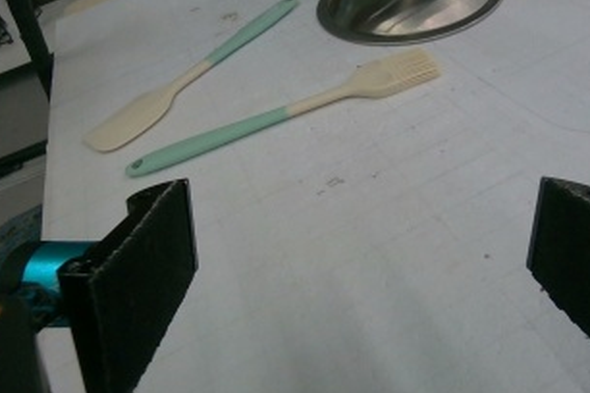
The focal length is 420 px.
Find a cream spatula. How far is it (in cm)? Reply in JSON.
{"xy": [403, 70], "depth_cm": 26.3}
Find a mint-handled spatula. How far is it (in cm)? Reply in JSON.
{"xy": [143, 112], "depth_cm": 30.4}
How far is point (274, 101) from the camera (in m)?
0.281
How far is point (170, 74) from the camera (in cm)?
33.5
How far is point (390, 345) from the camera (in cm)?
16.1
